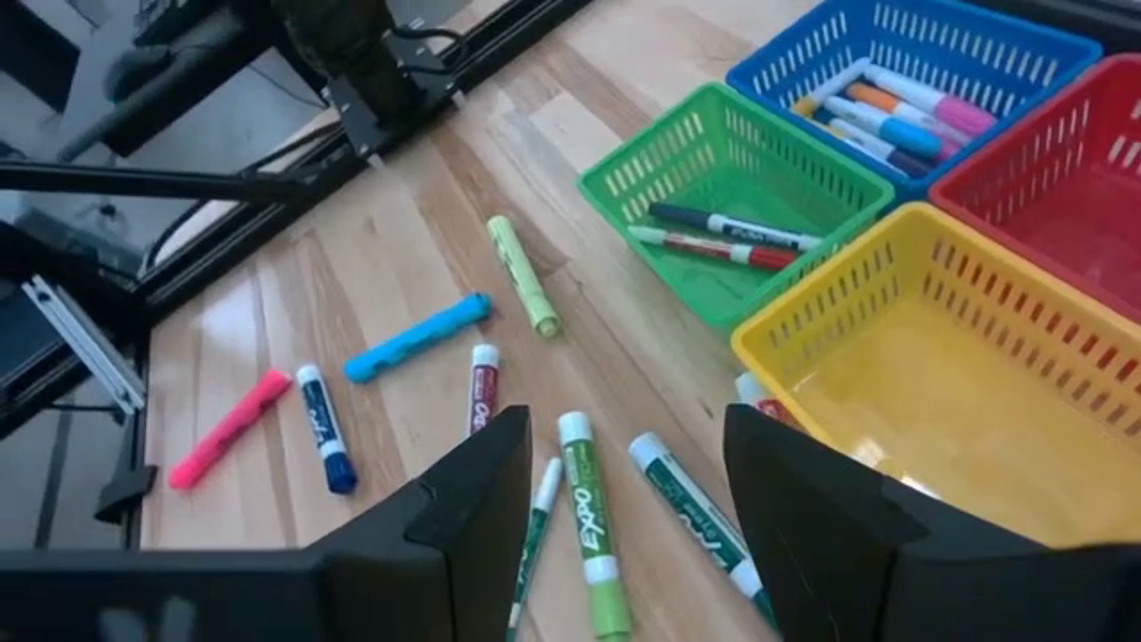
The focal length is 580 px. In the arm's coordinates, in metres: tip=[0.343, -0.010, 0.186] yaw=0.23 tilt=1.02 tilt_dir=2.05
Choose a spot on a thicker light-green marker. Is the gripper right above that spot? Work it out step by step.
Thicker light-green marker: at (603, 594)
Going straight down, the gripper lands at: (761, 597)
Gap right in the picture ≈ -0.071 m
Gap up in the picture ≈ 0.004 m
Picture right, in the arm's axes = (cos(yaw), sin(yaw)) = (cos(0.23), sin(0.23)) = (0.974, 0.228)
Picture up, in the arm's axes = (-sin(yaw), cos(yaw)) = (-0.228, 0.974)
Move = gap right · picture right + gap up · picture up = -0.071 · (0.974, 0.228) + 0.004 · (-0.228, 0.974) = (-0.070, -0.012) m
Target = tip + move = (0.343, -0.010) + (-0.070, -0.012) = (0.273, -0.022) m
Length of the move = √((-0.070)² + (-0.012)²) = 0.071 m
Lined up (within 0.02 m)? 0.071 ≥ 0.02, so no
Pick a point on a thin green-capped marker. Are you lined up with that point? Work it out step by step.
Thin green-capped marker: at (548, 487)
Going straight down, the gripper lands at: (761, 597)
Gap right in the picture ≈ -0.104 m
Gap up in the picture ≈ 0.063 m
Picture right, in the arm's axes = (cos(yaw), sin(yaw)) = (cos(0.23), sin(0.23)) = (0.974, 0.228)
Picture up, in the arm's axes = (-sin(yaw), cos(yaw)) = (-0.228, 0.974)
Move = gap right · picture right + gap up · picture up = -0.104 · (0.974, 0.228) + 0.063 · (-0.228, 0.974) = (-0.116, 0.038) m
Target = tip + move = (0.343, -0.010) + (-0.116, 0.038) = (0.227, 0.028) m
Length of the move = √((-0.116)² + 0.038²) = 0.122 m
Lined up (within 0.02 m)? 0.122 ≥ 0.02, so no
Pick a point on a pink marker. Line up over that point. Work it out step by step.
Pink marker: at (275, 382)
Going straight down, the gripper lands at: (761, 597)
Gap right in the picture ≈ -0.345 m
Gap up in the picture ≈ 0.177 m
Picture right, in the arm's axes = (cos(yaw), sin(yaw)) = (cos(0.23), sin(0.23)) = (0.974, 0.228)
Picture up, in the arm's axes = (-sin(yaw), cos(yaw)) = (-0.228, 0.974)
Move = gap right · picture right + gap up · picture up = -0.345 · (0.974, 0.228) + 0.177 · (-0.228, 0.974) = (-0.376, 0.094) m
Target = tip + move = (0.343, -0.010) + (-0.376, 0.094) = (-0.033, 0.084) m
Length of the move = √((-0.376)² + 0.094²) = 0.388 m
Lined up before the move (within 0.02 m)? 0.388 ≥ 0.02, so no
